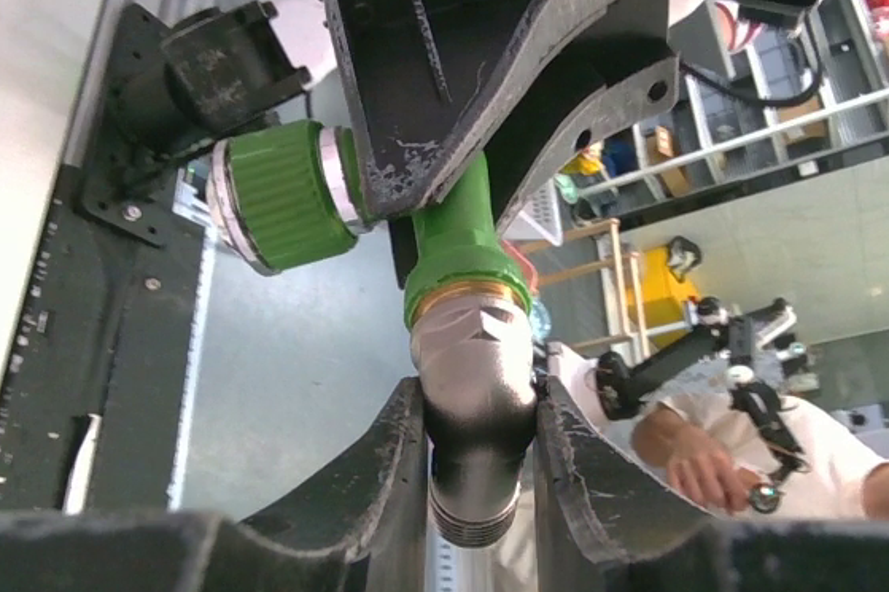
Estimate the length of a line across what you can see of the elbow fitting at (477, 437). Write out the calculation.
True span ≈ 5.5 cm
Edges: (468, 282), (484, 545)
Span in pixels = sqrt((484 - 468)^2 + (545 - 282)^2) = 263 px
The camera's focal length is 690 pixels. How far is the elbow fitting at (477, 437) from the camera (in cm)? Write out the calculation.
Distance = focal length * true span / span in pixels = 690 * 5.5 / 263 = 14.4 cm
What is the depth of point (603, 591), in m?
0.052
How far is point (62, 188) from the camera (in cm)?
46.5
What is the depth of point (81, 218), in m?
0.473
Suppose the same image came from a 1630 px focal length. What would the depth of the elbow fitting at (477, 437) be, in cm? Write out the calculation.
Distance = focal length * true span / span in pixels = 1630 * 5.5 / 263 = 34.1 cm
